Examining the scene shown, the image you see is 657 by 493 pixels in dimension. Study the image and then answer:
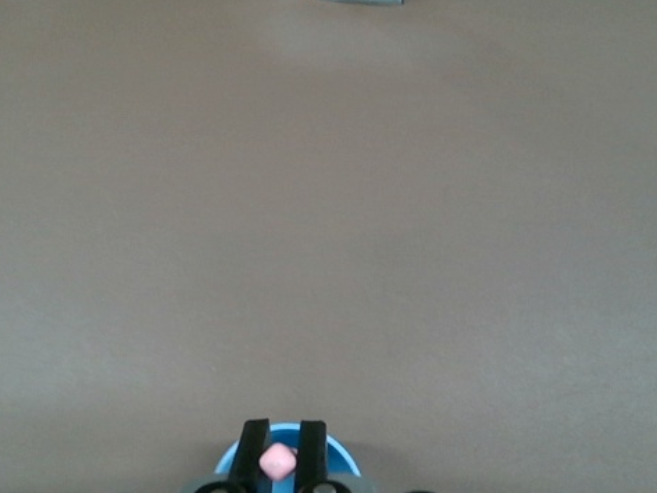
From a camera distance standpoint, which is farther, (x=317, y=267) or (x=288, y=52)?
(x=288, y=52)

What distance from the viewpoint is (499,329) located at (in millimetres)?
393

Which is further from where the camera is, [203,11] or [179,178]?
[203,11]

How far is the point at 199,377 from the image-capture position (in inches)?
15.10

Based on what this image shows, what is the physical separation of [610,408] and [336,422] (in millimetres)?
191

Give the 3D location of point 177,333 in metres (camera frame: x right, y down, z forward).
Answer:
(-0.112, 0.065, 0.394)

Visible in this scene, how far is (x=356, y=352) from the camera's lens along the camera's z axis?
0.388 meters

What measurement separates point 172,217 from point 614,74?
0.392 meters

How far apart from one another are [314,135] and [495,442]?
0.892 feet

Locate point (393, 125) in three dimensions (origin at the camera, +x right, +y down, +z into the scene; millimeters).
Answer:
(54, -101, 450)

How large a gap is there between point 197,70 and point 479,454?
383mm

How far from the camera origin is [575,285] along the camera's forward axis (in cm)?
40.4

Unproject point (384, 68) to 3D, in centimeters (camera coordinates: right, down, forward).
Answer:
(4.8, -15.4, 46.9)

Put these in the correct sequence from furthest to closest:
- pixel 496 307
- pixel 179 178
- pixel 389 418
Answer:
pixel 179 178 > pixel 496 307 > pixel 389 418

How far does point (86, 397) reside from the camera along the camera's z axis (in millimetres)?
379

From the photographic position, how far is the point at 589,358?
1.265 feet

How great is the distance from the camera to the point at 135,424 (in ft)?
1.222

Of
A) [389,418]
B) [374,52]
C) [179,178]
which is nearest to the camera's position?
[389,418]

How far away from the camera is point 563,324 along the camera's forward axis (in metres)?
0.394

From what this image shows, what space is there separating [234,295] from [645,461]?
1.013ft

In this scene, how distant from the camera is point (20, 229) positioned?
423mm

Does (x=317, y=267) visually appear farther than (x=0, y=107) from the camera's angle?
No

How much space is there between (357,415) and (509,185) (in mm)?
216
